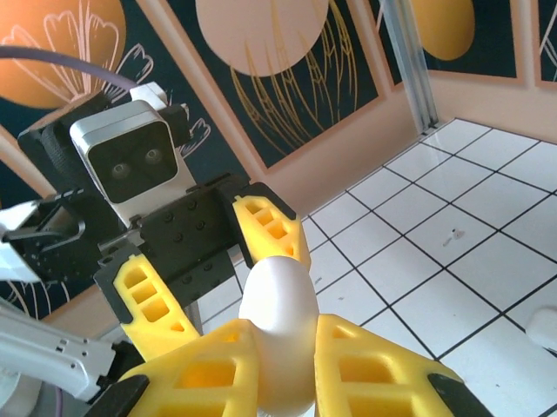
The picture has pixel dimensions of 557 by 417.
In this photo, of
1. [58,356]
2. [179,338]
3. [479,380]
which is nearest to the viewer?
[179,338]

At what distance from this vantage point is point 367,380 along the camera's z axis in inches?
2.83

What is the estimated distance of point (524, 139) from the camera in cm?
62.2

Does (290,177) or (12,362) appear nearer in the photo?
(12,362)

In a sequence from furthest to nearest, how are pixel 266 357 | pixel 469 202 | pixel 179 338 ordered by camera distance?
pixel 469 202 > pixel 179 338 > pixel 266 357

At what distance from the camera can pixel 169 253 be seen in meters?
0.195

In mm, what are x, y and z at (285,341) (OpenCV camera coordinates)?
(2, 32, 85)

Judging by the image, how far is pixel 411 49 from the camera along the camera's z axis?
0.739 metres

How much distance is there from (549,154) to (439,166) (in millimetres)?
174

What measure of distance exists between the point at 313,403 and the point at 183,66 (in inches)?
25.77

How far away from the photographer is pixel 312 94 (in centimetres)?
73.5

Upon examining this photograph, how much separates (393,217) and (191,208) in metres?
0.505

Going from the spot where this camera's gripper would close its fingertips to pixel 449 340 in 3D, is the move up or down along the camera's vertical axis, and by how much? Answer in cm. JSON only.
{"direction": "down", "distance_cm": 12.7}

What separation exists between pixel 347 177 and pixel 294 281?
2.452 feet

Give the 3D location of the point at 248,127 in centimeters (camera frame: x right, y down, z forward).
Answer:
(-6.2, -17.8, 71.9)

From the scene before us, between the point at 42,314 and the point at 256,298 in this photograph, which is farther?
the point at 42,314

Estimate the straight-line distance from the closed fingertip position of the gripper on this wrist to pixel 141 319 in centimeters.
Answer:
7.6

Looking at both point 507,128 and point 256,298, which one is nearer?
point 256,298

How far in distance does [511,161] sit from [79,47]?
76.2 centimetres

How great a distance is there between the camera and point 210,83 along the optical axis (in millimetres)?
659

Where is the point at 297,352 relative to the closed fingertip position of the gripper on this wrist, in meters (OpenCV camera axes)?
(0.003, 0.000, -0.009)

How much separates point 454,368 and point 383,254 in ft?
0.699

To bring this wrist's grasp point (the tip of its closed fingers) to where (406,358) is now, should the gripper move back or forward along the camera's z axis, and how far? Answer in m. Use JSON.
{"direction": "back", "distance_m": 0.025}

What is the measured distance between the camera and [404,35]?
0.724 meters

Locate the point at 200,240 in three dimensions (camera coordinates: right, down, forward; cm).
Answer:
(-4.6, 1.7, 20.3)

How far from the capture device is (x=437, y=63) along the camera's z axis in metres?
0.722

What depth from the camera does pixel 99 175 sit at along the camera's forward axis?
16.4cm
